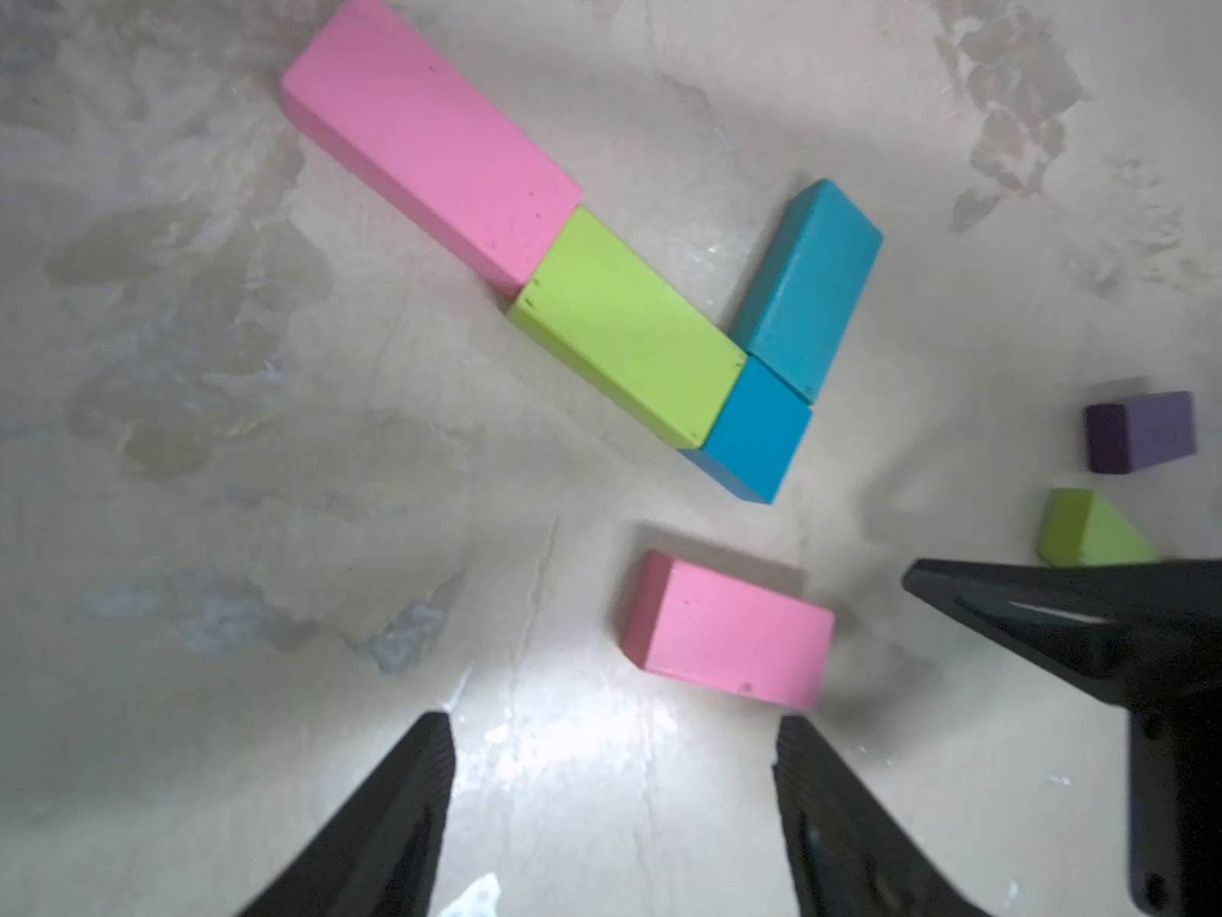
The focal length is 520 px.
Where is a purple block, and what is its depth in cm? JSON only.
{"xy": [1139, 431], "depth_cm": 22.4}
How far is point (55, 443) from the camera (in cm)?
9.8
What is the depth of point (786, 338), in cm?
15.1
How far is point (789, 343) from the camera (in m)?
0.151
